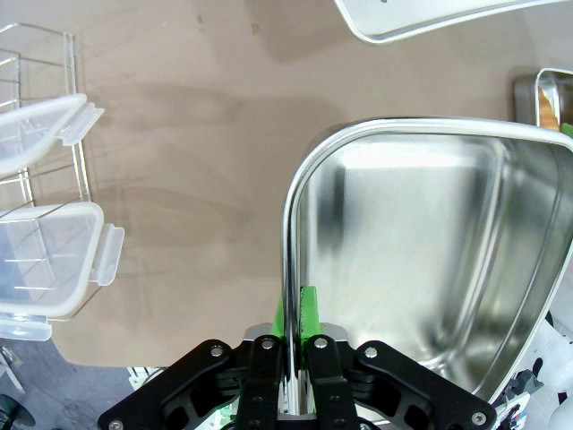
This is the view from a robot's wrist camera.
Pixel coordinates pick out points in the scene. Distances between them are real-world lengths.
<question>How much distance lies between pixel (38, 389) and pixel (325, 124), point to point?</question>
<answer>About 2.314 meters, straight-line.</answer>
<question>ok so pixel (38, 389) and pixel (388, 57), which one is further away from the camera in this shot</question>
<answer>I think pixel (38, 389).</answer>
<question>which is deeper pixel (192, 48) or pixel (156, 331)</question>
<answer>Pixel (156, 331) is deeper.</answer>
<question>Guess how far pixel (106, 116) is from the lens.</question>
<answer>It's about 0.305 meters away.</answer>
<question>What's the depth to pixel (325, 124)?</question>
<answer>The depth is 0.333 meters.</answer>
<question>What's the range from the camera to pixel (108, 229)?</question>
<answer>Maybe 0.278 meters.</answer>
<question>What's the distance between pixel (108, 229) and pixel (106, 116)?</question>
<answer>I'd say 0.128 meters.</answer>
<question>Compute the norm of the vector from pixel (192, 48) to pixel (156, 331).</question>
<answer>Looks like 0.349 meters.</answer>
